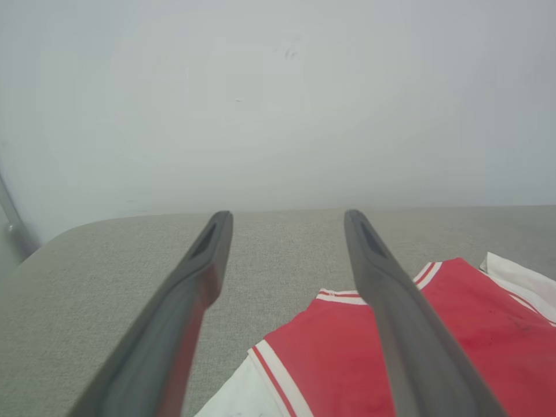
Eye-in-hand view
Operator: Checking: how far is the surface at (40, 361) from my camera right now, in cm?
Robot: About 25.6 centimetres
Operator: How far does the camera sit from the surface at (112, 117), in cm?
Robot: About 59.1 centimetres
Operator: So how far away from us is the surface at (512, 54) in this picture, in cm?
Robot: About 55.1 centimetres
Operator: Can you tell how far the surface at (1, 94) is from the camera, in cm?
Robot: About 56.0 centimetres
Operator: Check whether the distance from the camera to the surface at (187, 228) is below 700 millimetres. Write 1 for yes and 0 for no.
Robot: 1
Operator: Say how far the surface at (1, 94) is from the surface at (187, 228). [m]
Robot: About 0.494 metres
